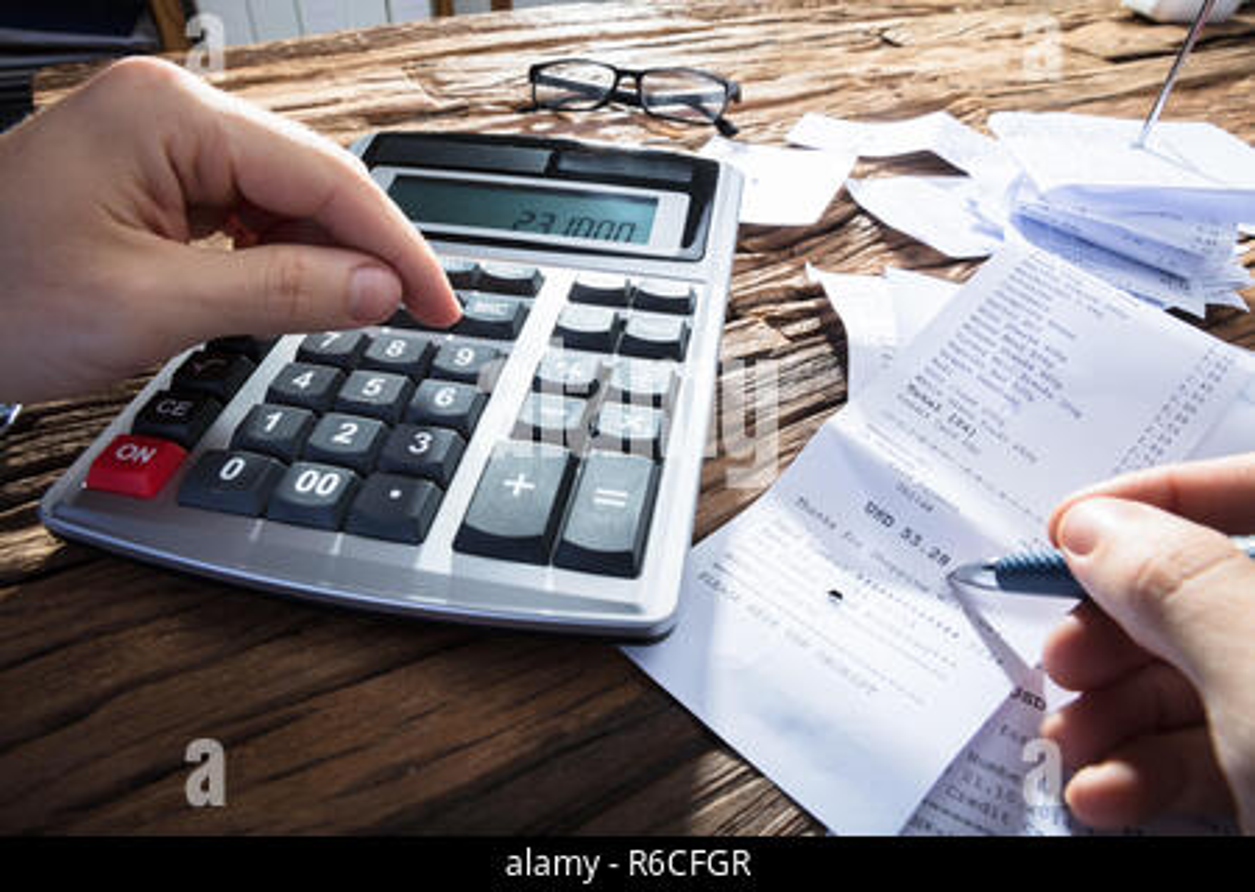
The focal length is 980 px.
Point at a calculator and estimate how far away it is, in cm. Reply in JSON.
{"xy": [455, 411], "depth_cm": 26.4}
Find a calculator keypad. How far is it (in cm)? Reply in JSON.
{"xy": [430, 411], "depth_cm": 26.4}
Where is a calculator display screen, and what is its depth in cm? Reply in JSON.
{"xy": [528, 207], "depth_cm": 34.1}
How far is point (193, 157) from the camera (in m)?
0.27
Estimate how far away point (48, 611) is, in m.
0.23
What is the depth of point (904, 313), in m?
0.34
